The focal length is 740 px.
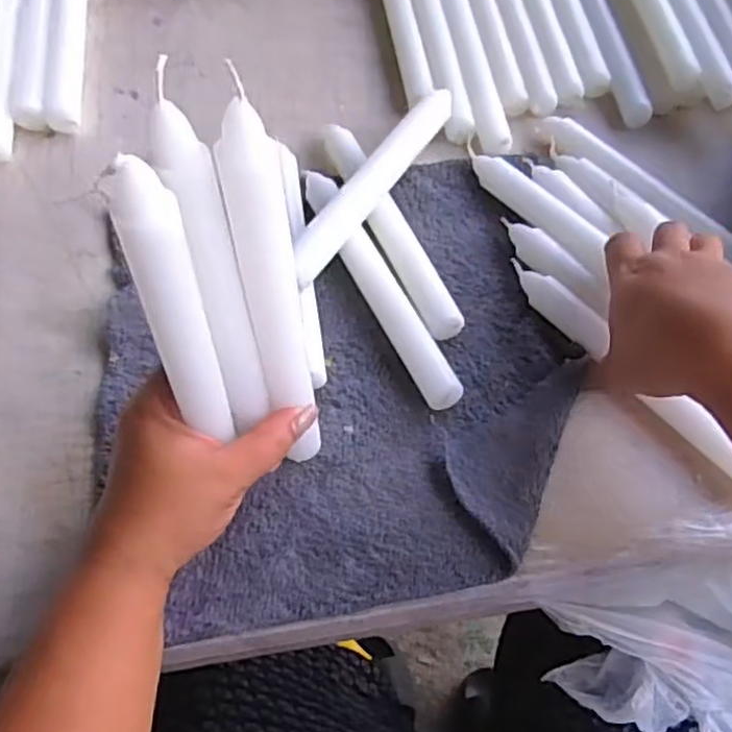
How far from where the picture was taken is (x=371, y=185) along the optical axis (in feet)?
1.665

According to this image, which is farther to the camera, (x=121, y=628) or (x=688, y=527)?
(x=688, y=527)

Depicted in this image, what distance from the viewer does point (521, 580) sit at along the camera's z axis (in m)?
0.372

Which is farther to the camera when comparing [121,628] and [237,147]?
[121,628]

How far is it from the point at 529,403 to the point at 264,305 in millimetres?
170

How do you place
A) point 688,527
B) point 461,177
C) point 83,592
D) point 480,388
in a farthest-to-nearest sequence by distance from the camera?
point 461,177, point 480,388, point 688,527, point 83,592

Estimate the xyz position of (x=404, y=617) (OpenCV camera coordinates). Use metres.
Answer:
(0.021, 0.138, 0.385)

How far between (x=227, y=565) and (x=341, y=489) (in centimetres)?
7.1

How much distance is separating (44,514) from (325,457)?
152 mm

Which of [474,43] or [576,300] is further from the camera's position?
[474,43]

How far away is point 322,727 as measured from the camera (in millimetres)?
493

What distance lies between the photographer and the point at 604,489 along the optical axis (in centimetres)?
39.2

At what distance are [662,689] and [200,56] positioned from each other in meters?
0.582

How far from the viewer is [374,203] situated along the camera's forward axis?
19.72 inches

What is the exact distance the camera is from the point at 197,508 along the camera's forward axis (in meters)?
0.348

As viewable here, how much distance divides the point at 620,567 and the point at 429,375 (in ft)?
0.499

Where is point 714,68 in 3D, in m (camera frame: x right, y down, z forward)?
(0.256, -0.213, 0.543)

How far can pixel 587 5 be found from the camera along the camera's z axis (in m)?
0.624

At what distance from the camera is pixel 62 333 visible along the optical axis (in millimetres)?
487

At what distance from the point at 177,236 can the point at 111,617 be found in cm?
17.2

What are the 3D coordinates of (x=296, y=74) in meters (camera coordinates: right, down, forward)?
(-0.049, -0.223, 0.628)

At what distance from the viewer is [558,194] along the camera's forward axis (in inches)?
19.92

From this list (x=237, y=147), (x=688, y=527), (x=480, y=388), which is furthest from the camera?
(x=480, y=388)
